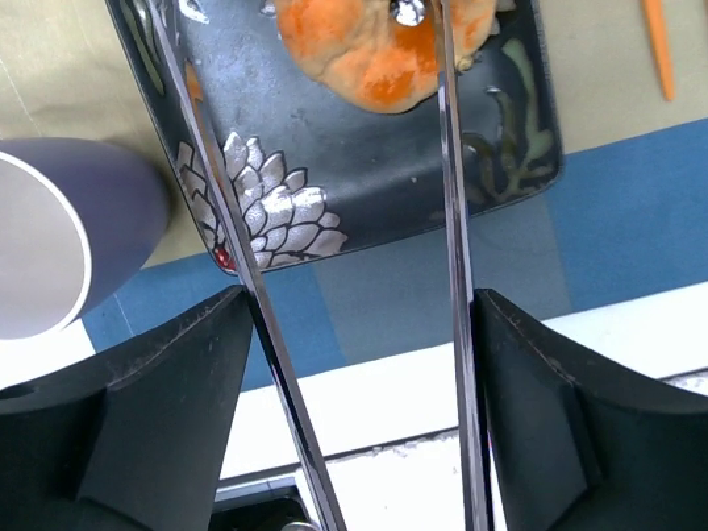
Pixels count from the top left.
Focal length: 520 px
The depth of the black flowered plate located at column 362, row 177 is 274 mm.
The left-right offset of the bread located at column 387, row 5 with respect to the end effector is 7 mm right.
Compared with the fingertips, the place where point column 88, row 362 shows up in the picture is lower.
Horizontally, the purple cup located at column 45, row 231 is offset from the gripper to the left.
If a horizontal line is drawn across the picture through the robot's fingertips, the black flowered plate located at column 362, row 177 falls above it.
